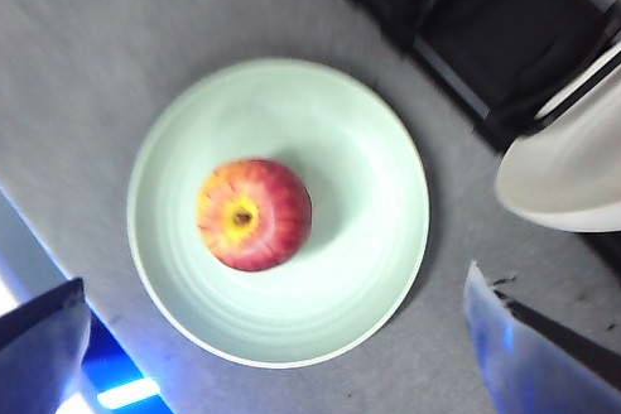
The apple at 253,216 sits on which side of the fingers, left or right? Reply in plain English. To bring the tool in line with the apple at 253,216, nudge it left.
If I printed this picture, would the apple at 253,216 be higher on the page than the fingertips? Yes.
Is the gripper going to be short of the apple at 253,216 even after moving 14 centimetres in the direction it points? Yes.
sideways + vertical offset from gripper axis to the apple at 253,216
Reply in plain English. The in-plane displacement from the gripper axis to the apple at 253,216 amounts to 1.6 centimetres left and 6.5 centimetres down.
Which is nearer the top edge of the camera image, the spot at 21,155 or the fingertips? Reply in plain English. The spot at 21,155 is nearer the top of the camera image than the fingertips.
